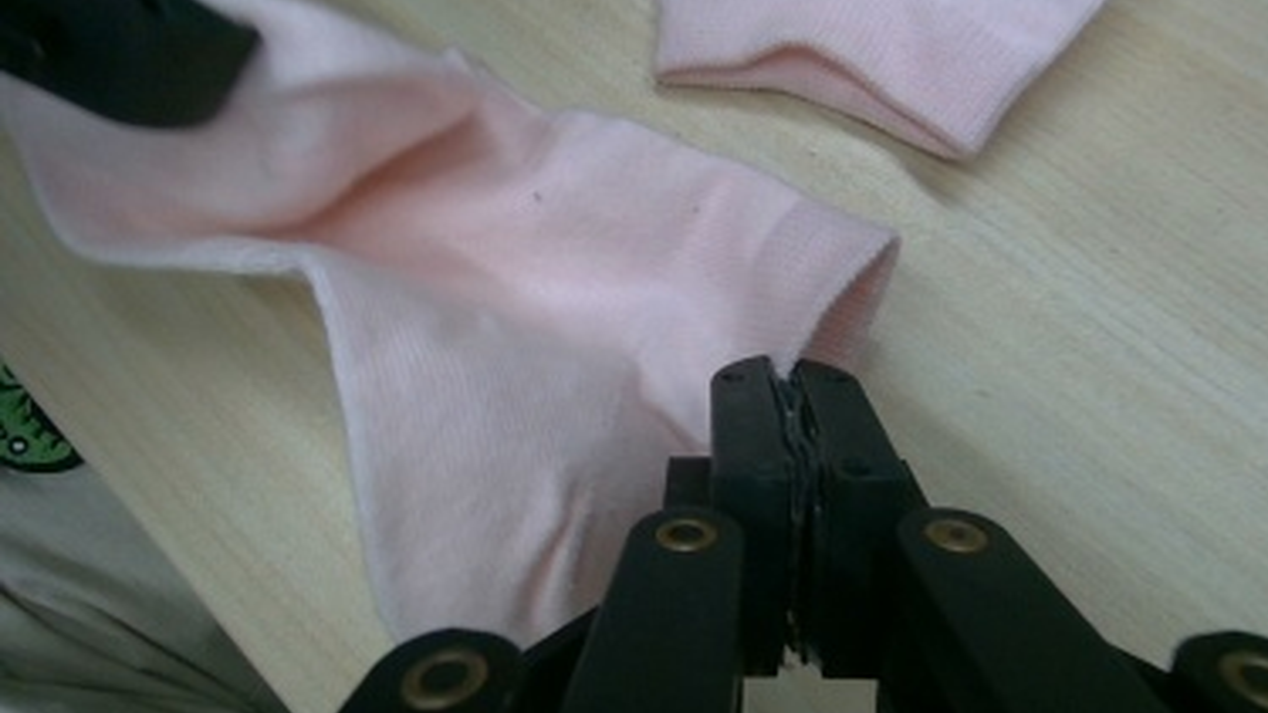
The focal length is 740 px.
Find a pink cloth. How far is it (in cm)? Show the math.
Location: (907, 45)
Endpoints: (657, 64), (1046, 64)
Span in the image = 1046 - 657 = 389 px
Real span ~ 6.9 cm
Depth = focal length * real span / span in the image = 740 * 6.9 / 389 = 13.1 cm
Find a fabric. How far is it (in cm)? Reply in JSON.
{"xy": [136, 701], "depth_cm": 20.8}
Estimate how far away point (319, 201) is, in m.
0.128
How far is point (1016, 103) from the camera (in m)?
0.132
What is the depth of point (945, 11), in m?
0.124
